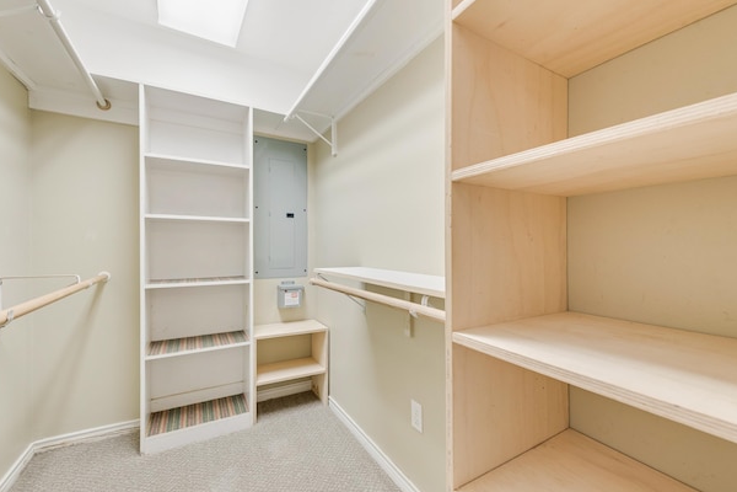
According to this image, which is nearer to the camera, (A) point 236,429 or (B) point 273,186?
(A) point 236,429

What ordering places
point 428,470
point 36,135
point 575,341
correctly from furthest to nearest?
1. point 36,135
2. point 428,470
3. point 575,341

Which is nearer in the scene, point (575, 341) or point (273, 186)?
point (575, 341)

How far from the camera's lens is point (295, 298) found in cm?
253

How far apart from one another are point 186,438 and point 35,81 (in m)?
2.32

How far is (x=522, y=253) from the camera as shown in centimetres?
81

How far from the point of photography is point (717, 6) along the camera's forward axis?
61cm

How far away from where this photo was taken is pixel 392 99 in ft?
5.62

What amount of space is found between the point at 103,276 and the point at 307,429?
167 cm

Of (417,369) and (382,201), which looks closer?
(417,369)

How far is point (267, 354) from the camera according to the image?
2.54 metres

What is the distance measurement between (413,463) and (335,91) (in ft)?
7.11

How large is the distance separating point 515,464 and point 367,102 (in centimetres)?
191

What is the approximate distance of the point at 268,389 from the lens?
2517 mm

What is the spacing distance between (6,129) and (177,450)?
2048 mm

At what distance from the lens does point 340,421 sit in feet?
7.27

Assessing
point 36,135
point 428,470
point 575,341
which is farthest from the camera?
point 36,135

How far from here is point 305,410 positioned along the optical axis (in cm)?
237

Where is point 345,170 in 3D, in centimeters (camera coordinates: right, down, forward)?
(-17, -55, 222)

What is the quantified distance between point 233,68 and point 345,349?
221 centimetres

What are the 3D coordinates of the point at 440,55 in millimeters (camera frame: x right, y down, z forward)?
(327, -865, 1381)

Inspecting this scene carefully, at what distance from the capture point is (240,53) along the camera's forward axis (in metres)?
2.21

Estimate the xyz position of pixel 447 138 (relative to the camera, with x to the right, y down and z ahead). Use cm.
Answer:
(19, -25, 72)
